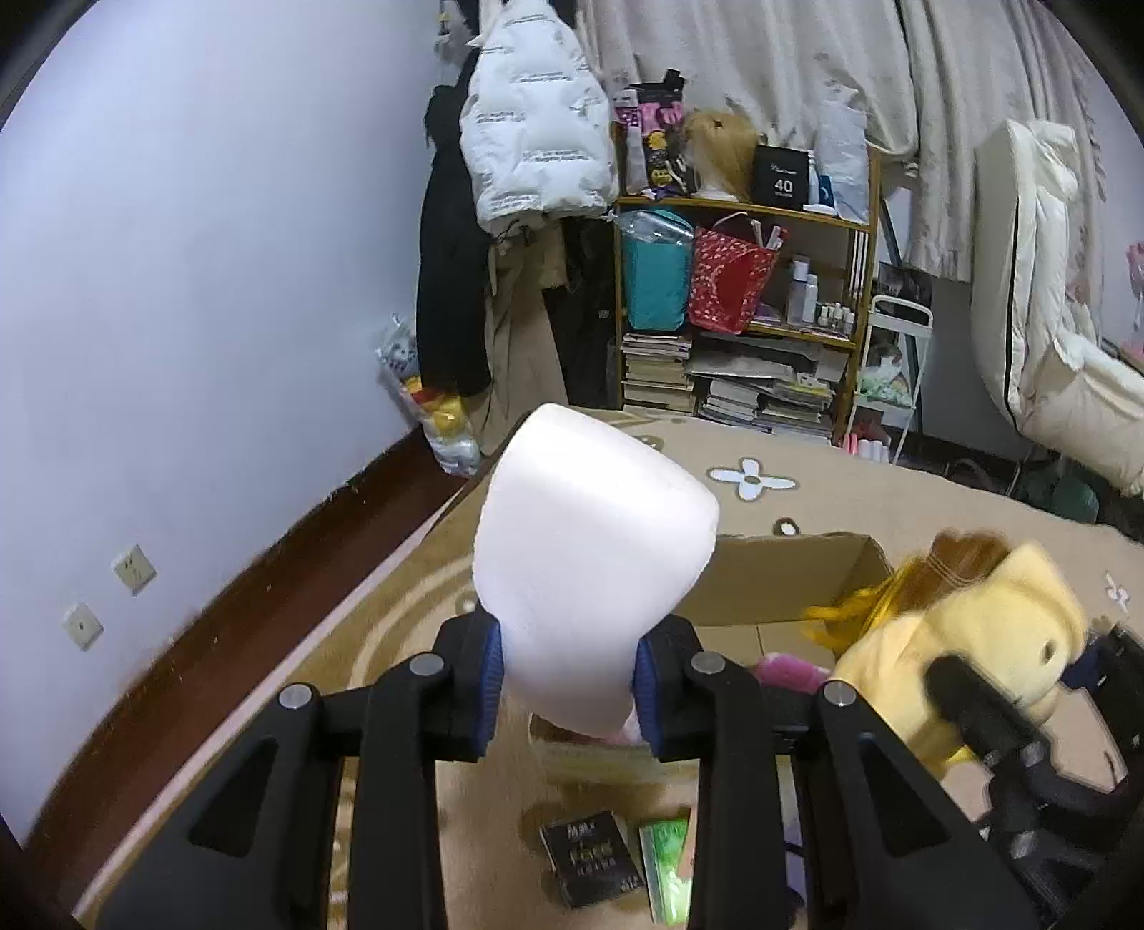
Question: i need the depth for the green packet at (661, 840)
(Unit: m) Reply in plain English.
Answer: The green packet at (661, 840) sits 0.184 meters from the camera.

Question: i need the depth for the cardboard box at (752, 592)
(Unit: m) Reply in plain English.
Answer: The cardboard box at (752, 592) sits 0.312 meters from the camera.

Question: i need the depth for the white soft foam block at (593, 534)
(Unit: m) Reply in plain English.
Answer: The white soft foam block at (593, 534) sits 0.086 meters from the camera.

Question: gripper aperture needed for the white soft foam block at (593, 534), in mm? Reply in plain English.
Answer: Width-wise, the white soft foam block at (593, 534) comes in at 43 millimeters.

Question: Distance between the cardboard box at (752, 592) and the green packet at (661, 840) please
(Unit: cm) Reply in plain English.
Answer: The Euclidean distance from the cardboard box at (752, 592) to the green packet at (661, 840) measures 19.7 centimeters.

